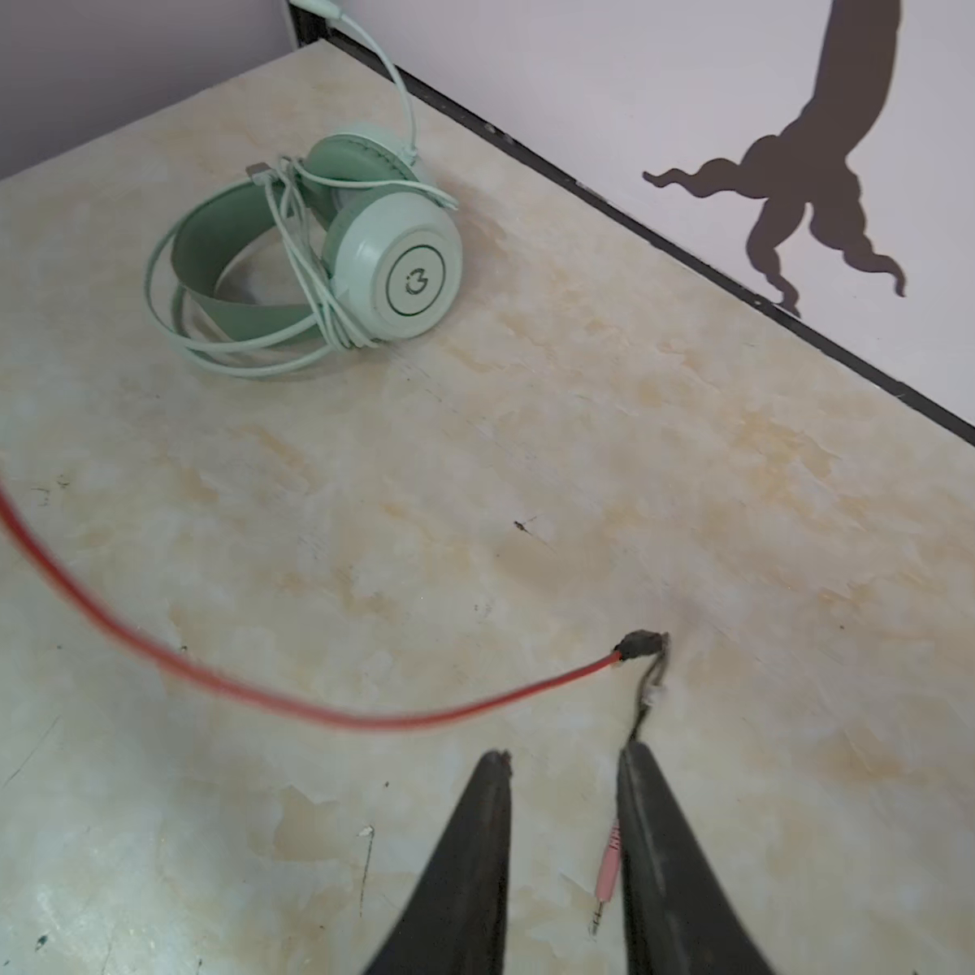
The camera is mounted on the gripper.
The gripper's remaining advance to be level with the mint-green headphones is 32.3 centimeters.
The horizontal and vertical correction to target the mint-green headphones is 11.8 centimeters left and 1.9 centimeters up.
